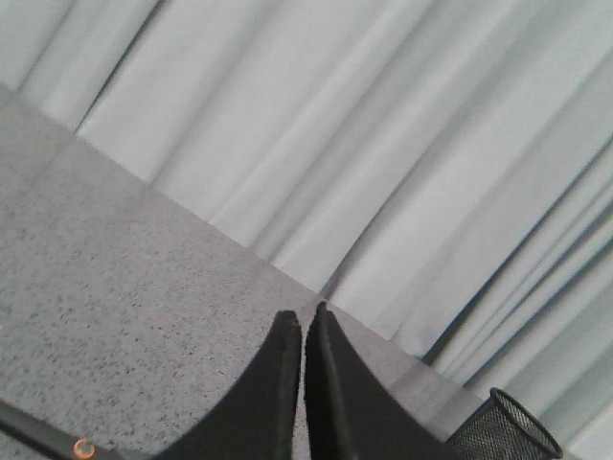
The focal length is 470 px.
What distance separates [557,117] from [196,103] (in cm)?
49.6

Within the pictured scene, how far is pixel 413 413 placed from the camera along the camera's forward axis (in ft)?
1.945

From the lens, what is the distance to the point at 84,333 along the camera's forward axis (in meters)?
0.314

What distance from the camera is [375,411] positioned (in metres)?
0.073

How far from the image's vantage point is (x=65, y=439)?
0.238 metres

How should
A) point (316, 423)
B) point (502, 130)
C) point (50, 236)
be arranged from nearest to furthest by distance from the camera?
point (316, 423)
point (50, 236)
point (502, 130)

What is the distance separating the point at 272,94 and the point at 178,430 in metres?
0.421

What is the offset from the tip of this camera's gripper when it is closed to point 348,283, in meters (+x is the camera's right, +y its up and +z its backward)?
(0.063, -0.077, -0.600)

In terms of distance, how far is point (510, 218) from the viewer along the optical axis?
2.389 ft

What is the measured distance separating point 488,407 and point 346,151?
0.355m

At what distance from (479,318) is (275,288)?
0.388 m

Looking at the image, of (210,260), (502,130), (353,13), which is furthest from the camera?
(502,130)

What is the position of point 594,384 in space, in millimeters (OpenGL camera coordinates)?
(520, -315, -863)

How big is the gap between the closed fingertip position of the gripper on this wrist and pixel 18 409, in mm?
197

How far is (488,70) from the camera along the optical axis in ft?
2.089

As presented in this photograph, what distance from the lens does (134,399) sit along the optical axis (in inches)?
11.78

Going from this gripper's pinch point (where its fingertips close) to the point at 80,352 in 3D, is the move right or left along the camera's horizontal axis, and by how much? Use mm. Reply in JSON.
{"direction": "left", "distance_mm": 142}

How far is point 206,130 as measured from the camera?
0.617 m

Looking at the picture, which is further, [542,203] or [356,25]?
[542,203]

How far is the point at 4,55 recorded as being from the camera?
520mm

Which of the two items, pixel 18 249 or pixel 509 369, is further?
pixel 509 369

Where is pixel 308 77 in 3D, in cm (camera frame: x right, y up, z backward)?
(0.2, 17.0, -60.2)

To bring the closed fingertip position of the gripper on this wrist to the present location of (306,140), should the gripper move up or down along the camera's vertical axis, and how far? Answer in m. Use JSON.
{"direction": "up", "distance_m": 0.124}

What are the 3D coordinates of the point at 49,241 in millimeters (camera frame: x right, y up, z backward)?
(-199, -23, -368)

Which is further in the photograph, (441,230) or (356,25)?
(441,230)

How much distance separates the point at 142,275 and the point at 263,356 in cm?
35.9

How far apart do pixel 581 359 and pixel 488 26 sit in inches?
24.19
